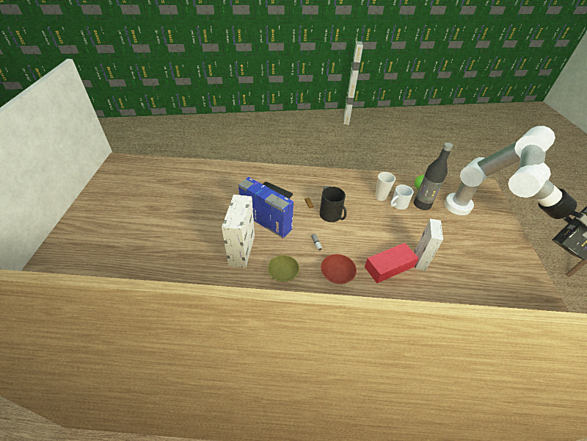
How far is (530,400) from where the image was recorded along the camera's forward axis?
0.808 metres

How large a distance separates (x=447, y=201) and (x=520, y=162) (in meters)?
0.362

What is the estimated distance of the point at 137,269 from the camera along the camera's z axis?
3.770ft

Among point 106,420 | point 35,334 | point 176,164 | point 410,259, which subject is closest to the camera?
point 35,334

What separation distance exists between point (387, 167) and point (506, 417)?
7.053 feet

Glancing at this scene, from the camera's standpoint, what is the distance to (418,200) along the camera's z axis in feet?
4.569

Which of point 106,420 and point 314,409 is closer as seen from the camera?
point 314,409

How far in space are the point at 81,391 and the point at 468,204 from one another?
1544 mm

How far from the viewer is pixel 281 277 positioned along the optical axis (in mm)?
1144

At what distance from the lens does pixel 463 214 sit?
1.387 meters

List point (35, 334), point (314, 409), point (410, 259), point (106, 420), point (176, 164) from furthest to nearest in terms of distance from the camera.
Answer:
point (176, 164)
point (106, 420)
point (410, 259)
point (314, 409)
point (35, 334)

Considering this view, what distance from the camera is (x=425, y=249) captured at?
1.114 m

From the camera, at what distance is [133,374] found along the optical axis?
2.803ft

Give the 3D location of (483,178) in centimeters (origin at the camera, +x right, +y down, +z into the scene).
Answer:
(71.4, -15.6, 124.5)

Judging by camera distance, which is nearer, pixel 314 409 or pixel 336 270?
pixel 314 409

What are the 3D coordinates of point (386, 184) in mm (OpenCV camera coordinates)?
(382, -146, 1361)

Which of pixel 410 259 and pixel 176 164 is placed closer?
pixel 410 259

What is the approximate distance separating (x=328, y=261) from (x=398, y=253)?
0.810 ft

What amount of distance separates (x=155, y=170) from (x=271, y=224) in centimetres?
65.8

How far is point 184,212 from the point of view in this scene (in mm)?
1347

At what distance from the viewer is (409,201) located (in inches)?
54.92

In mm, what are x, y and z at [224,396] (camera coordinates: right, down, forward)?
(-196, 502, 945)

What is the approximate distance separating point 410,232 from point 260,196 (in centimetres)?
61.1
